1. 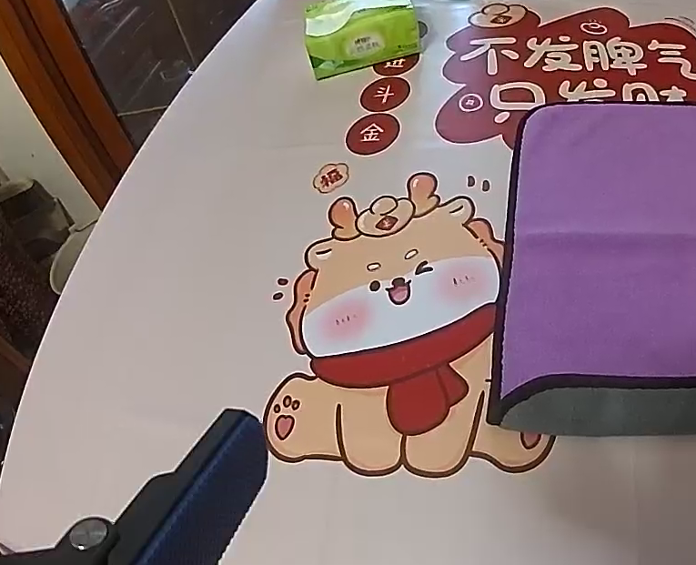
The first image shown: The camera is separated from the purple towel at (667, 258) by 38.5 centimeters.
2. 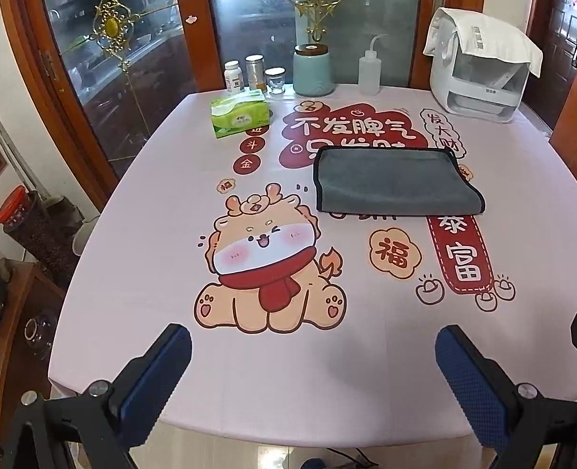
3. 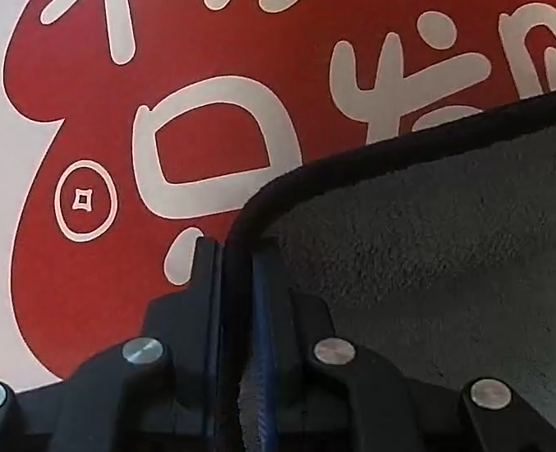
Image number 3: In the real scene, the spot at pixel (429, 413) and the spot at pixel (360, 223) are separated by 7.9 centimeters, point to point.
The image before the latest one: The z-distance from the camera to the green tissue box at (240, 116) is 62.0 centimeters.
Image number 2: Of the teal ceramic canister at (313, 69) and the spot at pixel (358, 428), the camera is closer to the spot at pixel (358, 428).
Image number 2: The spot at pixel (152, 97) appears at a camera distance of 93.9 centimeters.
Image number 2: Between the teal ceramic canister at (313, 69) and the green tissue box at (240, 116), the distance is 24.5 centimeters.
